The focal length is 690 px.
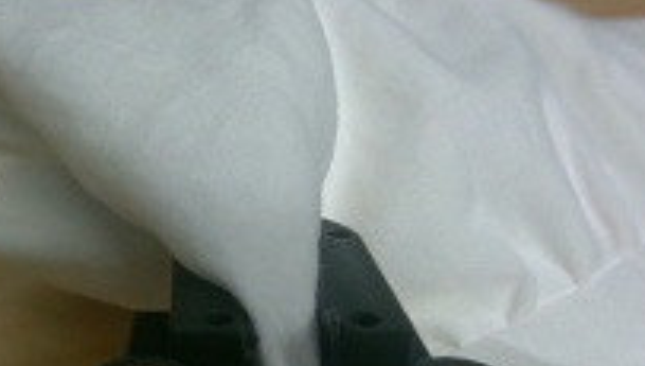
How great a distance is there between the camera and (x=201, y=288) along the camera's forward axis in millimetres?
87

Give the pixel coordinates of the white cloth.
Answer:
(192, 109)

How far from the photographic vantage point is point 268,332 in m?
0.085

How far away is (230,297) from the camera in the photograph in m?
0.086

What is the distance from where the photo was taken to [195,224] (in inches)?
3.57

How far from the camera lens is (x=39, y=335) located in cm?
17.2

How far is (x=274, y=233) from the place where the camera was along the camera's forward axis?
3.64 inches

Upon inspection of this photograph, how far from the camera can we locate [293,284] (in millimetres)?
90

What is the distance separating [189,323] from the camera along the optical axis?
0.078 metres
